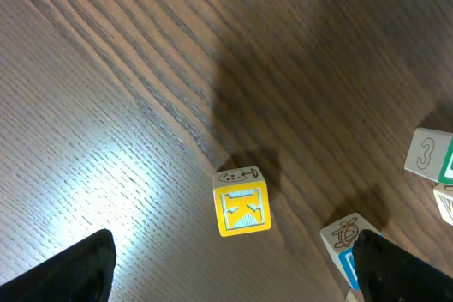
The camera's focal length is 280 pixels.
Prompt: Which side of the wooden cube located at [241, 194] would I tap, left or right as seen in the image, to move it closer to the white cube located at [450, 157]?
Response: left

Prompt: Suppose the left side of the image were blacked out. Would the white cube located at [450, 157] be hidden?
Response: no

